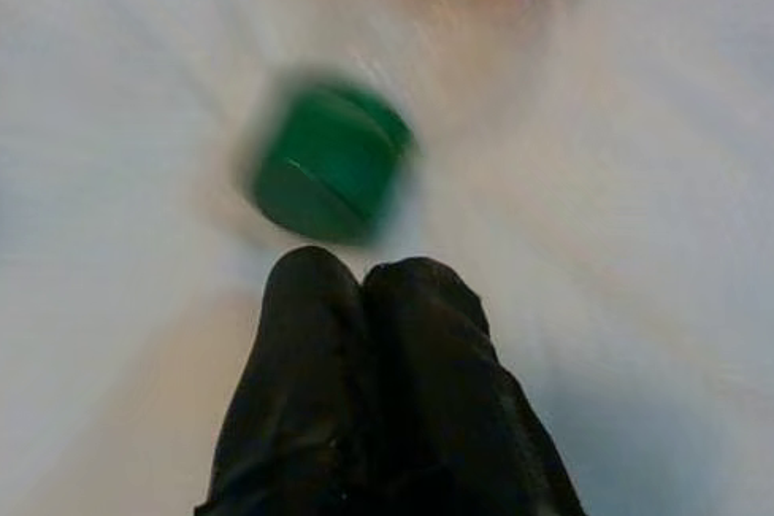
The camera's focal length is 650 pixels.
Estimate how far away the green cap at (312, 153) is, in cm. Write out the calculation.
Real size ≈ 2.6 cm
Edges: (269, 133), (393, 191)
Size in the image = √((393 - 269)² + (191 - 133)²) = 137 px
Depth = focal length · real size / size in the image = 650 · 2.6 / 137 = 12.3 cm
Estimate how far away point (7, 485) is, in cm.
10.9
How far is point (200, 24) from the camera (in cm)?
16.0
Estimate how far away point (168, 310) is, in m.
0.122
